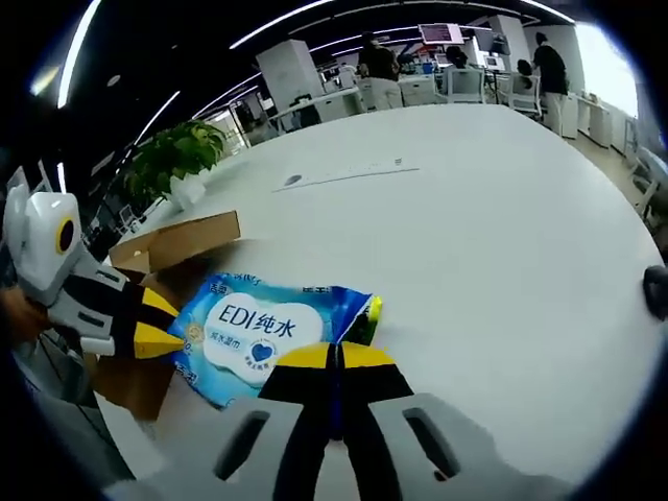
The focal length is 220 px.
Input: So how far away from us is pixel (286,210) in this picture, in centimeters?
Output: 34.7 cm
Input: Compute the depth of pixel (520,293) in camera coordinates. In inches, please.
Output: 5.2 in
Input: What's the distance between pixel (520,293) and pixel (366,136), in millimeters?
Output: 509 mm
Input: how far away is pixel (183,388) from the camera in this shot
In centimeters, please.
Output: 15.5 cm
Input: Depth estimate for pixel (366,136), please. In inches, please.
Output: 20.3 in
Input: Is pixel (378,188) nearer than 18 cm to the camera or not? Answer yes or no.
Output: No
